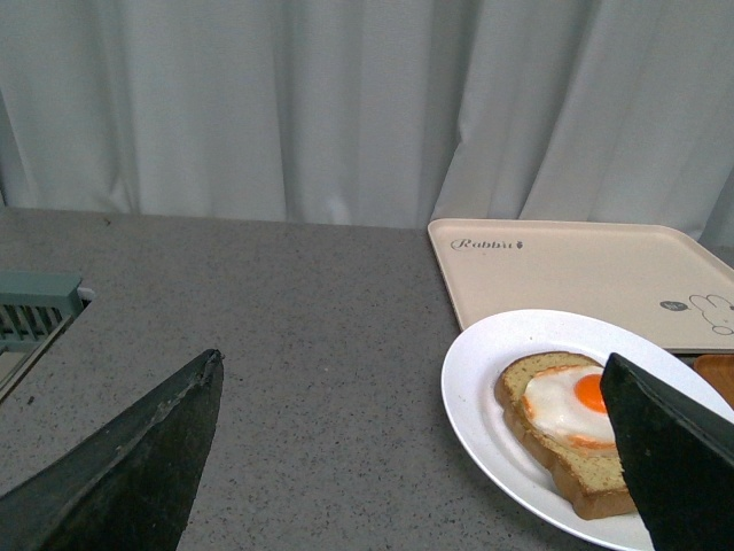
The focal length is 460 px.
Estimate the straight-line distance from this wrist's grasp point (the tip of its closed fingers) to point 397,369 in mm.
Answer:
324

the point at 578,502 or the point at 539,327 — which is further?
the point at 539,327

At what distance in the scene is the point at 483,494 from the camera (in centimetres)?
32.1

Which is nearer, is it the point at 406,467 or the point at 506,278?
the point at 406,467

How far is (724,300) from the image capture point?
55.8 cm

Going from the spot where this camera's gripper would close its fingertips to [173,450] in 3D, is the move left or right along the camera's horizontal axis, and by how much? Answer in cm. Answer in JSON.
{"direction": "left", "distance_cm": 4.3}

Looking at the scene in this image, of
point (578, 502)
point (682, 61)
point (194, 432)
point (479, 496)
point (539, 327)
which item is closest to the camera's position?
point (194, 432)

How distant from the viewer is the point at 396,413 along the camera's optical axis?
1.234ft

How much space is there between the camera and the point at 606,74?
1.766 feet

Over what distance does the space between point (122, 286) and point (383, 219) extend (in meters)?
0.34

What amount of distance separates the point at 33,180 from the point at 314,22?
0.44 metres

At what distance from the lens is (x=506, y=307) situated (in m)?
0.51

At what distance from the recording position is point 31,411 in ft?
1.18

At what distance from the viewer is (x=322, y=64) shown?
53.4 centimetres

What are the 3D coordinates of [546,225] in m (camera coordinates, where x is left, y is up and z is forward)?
(-0.261, 0.082, 0.663)

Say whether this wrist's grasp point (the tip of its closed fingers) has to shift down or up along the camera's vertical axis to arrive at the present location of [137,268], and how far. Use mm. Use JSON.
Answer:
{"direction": "up", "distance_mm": 35}

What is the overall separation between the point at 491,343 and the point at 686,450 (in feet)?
1.15

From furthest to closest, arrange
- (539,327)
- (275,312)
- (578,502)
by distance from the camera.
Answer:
(275,312), (539,327), (578,502)

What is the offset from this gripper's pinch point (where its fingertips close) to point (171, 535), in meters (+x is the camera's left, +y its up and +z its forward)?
(0.045, -0.026, -0.022)

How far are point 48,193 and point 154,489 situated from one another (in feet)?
2.33

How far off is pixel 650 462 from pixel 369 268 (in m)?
0.48

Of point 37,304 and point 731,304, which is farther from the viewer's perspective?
point 731,304

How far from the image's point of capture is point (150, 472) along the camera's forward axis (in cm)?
7.1

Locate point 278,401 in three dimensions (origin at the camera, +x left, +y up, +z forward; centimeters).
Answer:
(7.4, -9.9, 38.0)

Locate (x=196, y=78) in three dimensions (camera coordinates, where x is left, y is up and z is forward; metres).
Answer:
(0.205, 0.245, 0.547)

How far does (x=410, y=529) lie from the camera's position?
29.8cm

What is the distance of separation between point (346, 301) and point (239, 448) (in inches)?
8.08
